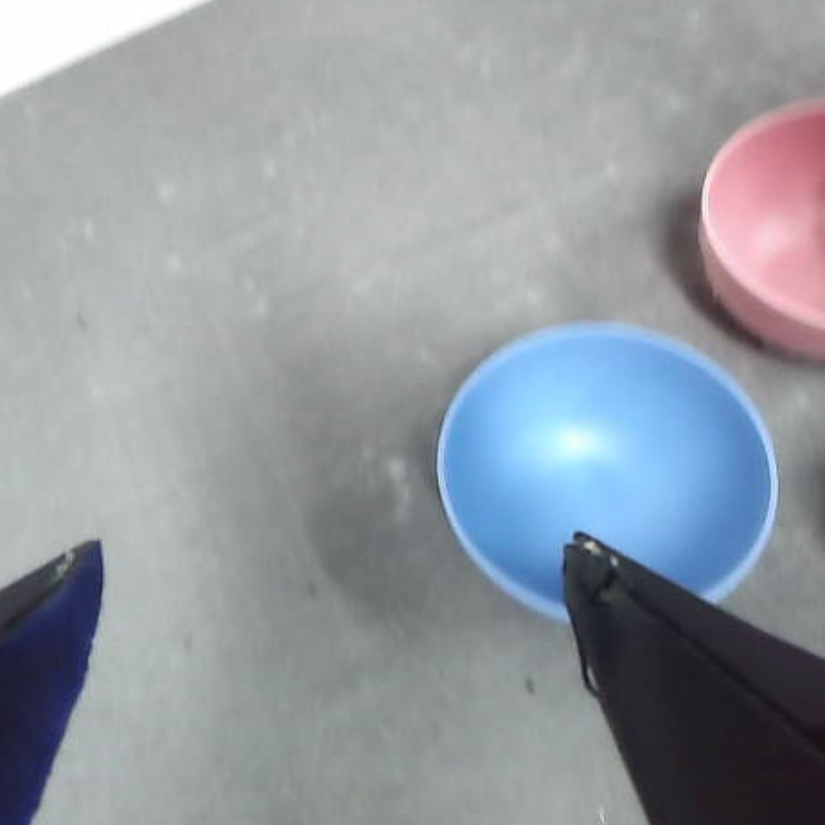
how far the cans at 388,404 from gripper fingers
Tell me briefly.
No cans in view, so I can't say.
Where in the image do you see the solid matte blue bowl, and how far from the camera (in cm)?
606,462, 44.6 cm
